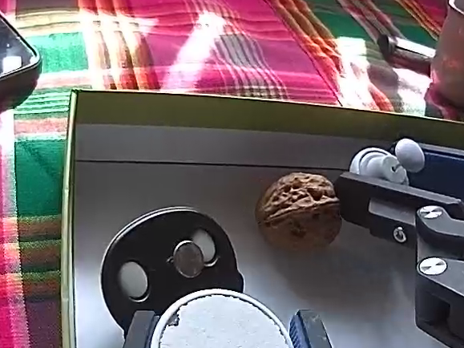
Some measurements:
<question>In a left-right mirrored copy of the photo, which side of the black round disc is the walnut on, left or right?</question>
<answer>Left</answer>
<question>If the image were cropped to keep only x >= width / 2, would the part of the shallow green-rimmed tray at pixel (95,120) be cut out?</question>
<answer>Yes</answer>
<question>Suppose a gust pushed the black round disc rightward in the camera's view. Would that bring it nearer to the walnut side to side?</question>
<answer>Yes</answer>
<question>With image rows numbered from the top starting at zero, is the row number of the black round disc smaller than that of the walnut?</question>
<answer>No</answer>
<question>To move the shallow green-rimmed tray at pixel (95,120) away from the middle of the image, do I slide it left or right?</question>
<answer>Left</answer>
